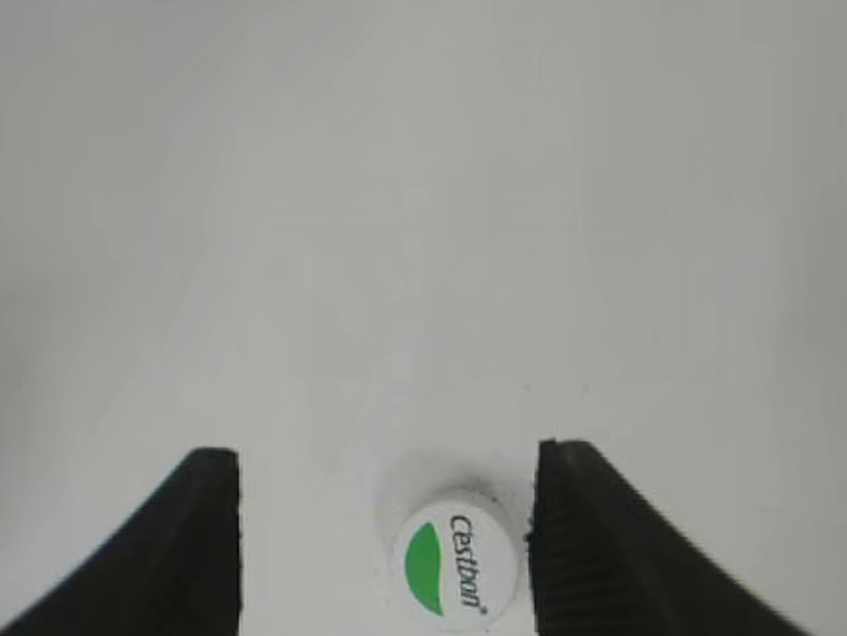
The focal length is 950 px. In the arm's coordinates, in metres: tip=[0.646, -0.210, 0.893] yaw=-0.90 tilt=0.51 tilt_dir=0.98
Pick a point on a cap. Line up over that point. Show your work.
Cap: at (455, 565)
Where the gripper would land: (456, 444)
Gap right in the picture ≈ 0.000 m
Gap up in the picture ≈ -0.027 m
Picture right, in the arm's axes = (cos(yaw), sin(yaw)) = (cos(-0.90), sin(-0.90)) = (0.622, -0.783)
Picture up, in the arm's axes = (-sin(yaw), cos(yaw)) = (0.783, 0.622)
Move = gap right × picture right + gap up × picture up = 0.000 × (0.622, -0.783) + (-0.027) × (0.783, 0.622) = (-0.021, -0.017) m
Goal = tip + move = (0.646, -0.210) + (-0.021, -0.017) = (0.625, -0.227) m
Length of the move = √((-0.021)² + (-0.017)²) = 0.027 m
Already lined up (within 0.02 m)? 0.027 ≥ 0.02, so no
